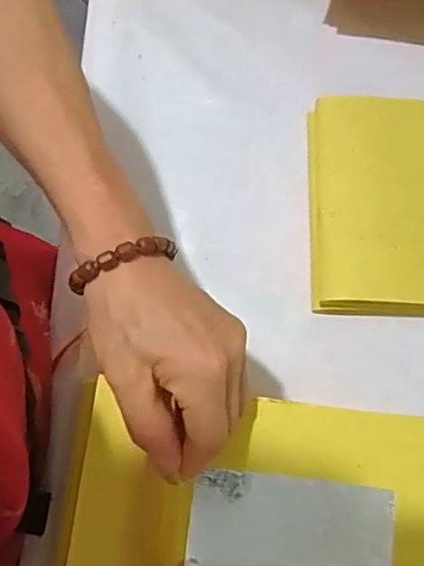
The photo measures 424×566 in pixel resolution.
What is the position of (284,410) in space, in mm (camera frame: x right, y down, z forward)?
(39, 69, 330)

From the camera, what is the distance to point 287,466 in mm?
325

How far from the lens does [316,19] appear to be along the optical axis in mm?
492

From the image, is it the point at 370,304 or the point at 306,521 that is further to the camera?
the point at 370,304

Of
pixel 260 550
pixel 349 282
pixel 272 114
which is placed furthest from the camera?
pixel 272 114

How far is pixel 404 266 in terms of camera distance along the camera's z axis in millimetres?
411

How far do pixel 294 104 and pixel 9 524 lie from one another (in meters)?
0.351

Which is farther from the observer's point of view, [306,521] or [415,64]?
[415,64]

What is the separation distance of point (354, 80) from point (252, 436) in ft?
0.989

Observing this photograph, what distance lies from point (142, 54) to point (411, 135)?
218 millimetres

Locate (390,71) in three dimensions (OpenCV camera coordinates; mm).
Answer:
(142, -168, 483)

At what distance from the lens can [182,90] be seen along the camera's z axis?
1.566ft

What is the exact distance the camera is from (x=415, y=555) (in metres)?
0.315

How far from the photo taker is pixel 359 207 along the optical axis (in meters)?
0.424

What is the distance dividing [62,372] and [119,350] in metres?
0.164

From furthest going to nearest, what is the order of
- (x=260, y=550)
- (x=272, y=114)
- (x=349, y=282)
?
(x=272, y=114), (x=349, y=282), (x=260, y=550)

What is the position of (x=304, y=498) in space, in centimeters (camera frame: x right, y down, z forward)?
(4.9, 11.4, 32.3)

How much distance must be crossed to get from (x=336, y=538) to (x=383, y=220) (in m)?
0.210

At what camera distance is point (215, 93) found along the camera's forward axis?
47.8cm

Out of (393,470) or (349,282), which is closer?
(393,470)

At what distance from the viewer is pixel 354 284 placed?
1.348 ft

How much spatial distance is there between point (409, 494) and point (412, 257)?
16.1 cm

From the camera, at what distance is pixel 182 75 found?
18.94 inches
